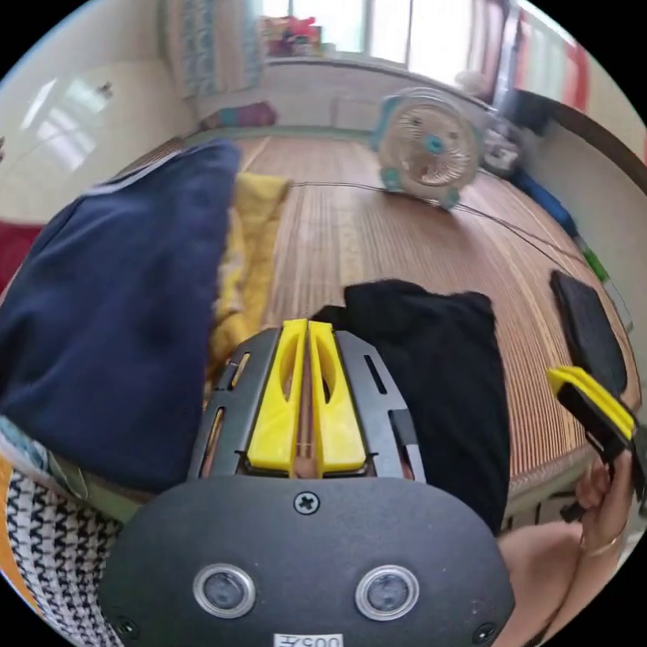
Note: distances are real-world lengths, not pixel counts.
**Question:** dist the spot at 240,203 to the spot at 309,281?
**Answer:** Approximately 6.9 inches

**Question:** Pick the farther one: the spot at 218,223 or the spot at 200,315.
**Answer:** The spot at 218,223

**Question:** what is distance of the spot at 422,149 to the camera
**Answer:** Approximately 19.8 inches

